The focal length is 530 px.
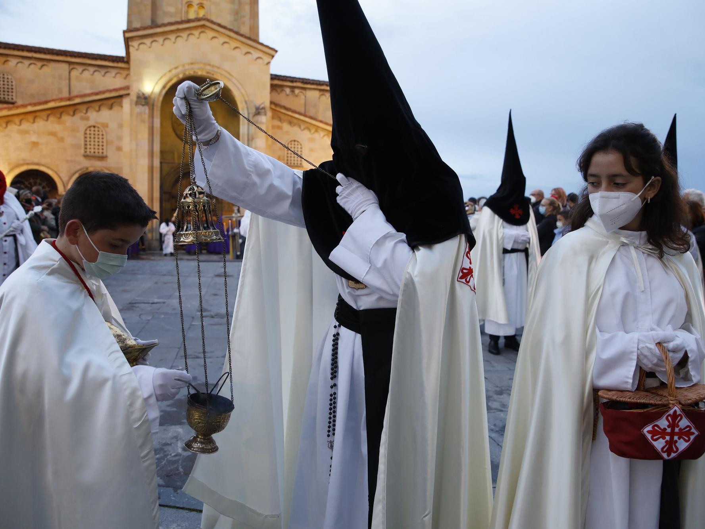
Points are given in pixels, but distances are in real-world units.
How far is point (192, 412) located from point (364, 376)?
71 centimetres

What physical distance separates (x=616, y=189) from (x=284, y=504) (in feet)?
7.04

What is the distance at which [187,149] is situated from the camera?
2.14m

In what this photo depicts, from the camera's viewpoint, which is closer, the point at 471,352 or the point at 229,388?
the point at 471,352

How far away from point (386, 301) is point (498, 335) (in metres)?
4.67

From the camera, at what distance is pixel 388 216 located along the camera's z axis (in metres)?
2.07

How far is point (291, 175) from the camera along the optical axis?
7.81 ft

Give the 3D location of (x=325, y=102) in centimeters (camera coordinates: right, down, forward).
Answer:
(-137, -838, 2724)

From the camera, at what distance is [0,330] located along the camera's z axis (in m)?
1.67

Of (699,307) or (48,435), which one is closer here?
(48,435)

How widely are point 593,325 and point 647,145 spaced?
73cm

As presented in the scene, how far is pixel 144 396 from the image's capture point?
1771 millimetres

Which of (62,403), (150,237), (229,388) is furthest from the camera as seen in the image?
(150,237)

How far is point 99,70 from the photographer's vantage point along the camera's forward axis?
82.7 feet

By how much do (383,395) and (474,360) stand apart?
1.27 ft

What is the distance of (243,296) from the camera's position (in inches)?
102

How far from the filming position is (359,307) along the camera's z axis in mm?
2185

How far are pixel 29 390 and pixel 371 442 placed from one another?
122cm

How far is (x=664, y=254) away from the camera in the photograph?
2.04 meters

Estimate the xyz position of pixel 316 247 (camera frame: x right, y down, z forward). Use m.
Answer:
(-0.15, -0.07, 2.21)

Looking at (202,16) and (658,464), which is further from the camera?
(202,16)

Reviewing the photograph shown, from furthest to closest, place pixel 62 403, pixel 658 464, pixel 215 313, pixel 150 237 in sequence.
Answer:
pixel 150 237, pixel 215 313, pixel 658 464, pixel 62 403

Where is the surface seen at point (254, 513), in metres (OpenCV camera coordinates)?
(-0.47, 1.19, 2.52)
